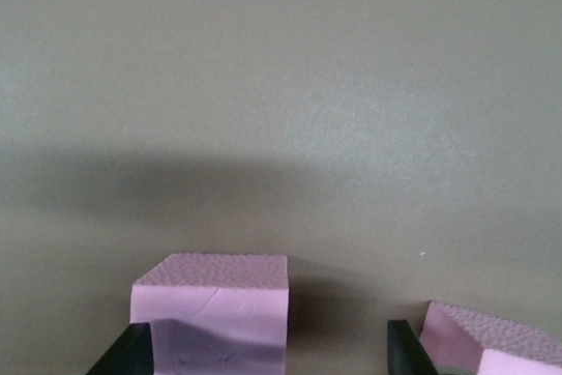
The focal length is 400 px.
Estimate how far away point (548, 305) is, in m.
0.21
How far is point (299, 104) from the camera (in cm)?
20.4
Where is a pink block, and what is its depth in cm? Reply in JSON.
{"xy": [215, 309], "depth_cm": 15.0}
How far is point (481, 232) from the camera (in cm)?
21.0
